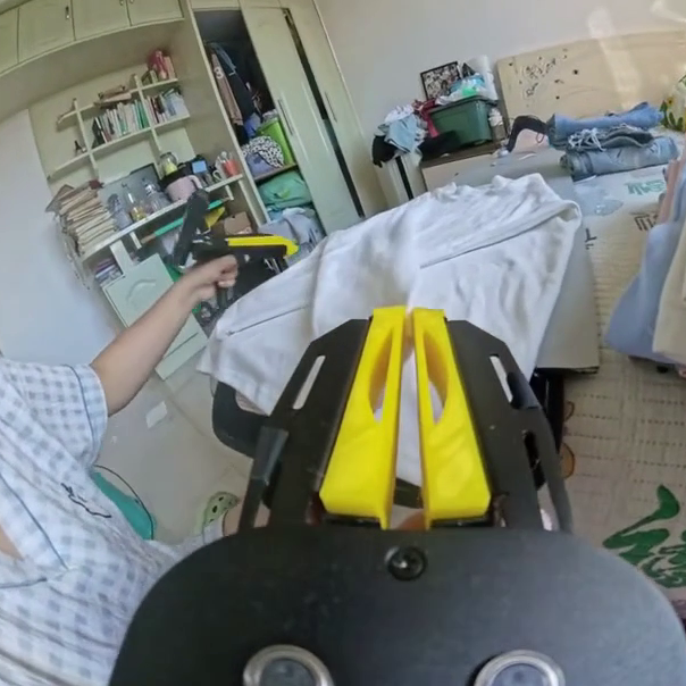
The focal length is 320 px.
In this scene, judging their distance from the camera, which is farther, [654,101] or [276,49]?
[276,49]

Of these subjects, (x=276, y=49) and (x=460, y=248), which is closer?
(x=460, y=248)

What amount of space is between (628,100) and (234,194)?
3.30 meters

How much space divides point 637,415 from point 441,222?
1.797 ft

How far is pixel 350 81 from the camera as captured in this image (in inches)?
108.22

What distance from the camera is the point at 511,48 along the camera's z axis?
1.65m

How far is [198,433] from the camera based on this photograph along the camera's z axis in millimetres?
1610

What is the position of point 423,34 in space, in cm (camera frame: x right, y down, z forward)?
(59.5, -284.0, 202.3)

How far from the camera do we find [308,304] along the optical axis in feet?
1.70

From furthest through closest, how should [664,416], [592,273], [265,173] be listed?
[265,173] > [592,273] > [664,416]

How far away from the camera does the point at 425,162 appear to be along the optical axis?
2304 millimetres

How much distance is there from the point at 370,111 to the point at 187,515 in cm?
365.9

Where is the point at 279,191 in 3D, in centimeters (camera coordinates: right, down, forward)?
(-63.3, -139.4, 278.9)

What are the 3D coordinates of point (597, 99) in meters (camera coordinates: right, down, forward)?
(1.788, -1.786, 1.382)

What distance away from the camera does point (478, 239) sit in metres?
0.46

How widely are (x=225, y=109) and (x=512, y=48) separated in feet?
8.14

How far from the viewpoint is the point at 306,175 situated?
282.6 cm

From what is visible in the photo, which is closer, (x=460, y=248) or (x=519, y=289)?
(x=519, y=289)

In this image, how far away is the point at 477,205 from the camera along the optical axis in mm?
636

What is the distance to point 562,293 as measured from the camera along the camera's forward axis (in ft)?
0.91

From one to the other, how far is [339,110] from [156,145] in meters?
1.87

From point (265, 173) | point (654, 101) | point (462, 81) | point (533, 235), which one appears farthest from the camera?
point (265, 173)

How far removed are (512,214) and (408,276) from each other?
25.2 centimetres
